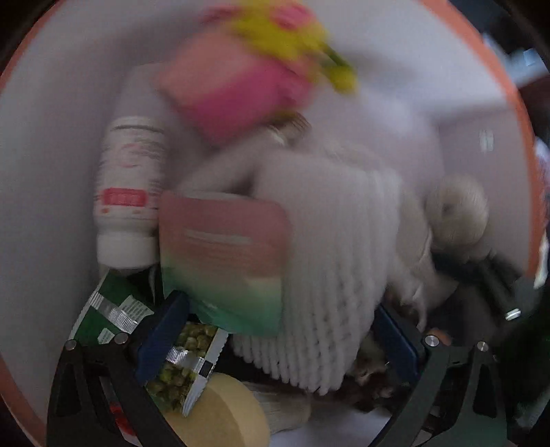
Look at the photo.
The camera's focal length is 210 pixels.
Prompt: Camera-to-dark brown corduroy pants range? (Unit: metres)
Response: Not visible

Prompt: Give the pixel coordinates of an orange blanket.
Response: No orange blanket in view

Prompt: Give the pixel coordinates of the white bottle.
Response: (131, 193)

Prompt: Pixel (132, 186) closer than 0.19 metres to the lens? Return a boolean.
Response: True

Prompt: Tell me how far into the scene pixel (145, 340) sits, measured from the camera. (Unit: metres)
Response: 0.064

